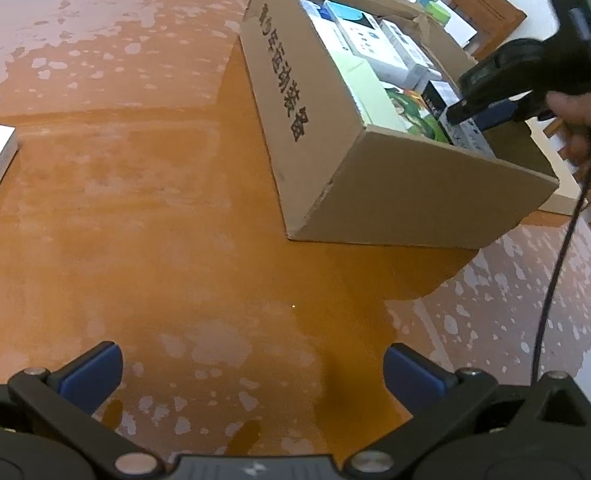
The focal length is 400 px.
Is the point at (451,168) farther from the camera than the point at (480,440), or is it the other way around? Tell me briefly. The point at (451,168) is the farther one.
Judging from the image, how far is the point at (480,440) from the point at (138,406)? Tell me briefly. 0.172 meters or so.
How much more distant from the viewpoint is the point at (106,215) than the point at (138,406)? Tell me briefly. The point at (106,215) is farther by 0.051 meters.
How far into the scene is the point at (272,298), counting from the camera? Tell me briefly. Close to 0.248 meters.
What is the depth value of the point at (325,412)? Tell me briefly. It's roughly 0.220 meters from the lens.
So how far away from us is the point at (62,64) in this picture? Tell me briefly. Roughly 0.291 meters from the viewpoint.
